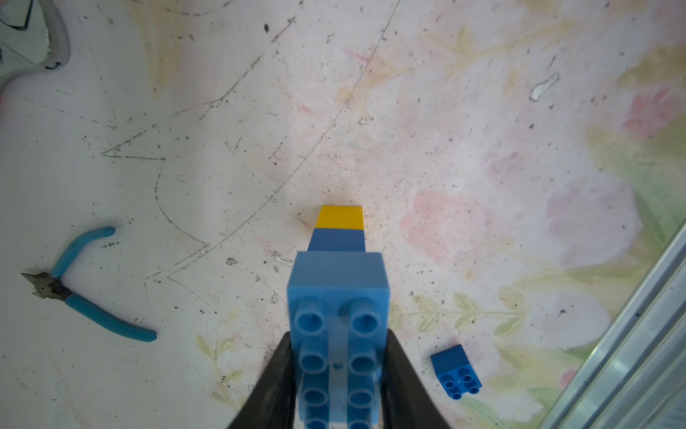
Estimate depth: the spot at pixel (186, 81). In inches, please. 6.5 inches
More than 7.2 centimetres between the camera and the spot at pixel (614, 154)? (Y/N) Y
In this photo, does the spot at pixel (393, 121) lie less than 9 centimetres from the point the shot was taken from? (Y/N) N
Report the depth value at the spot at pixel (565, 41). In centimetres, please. 14.3 centimetres
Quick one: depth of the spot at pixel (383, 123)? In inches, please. 6.5 inches
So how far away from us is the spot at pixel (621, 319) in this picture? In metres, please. 0.207 metres
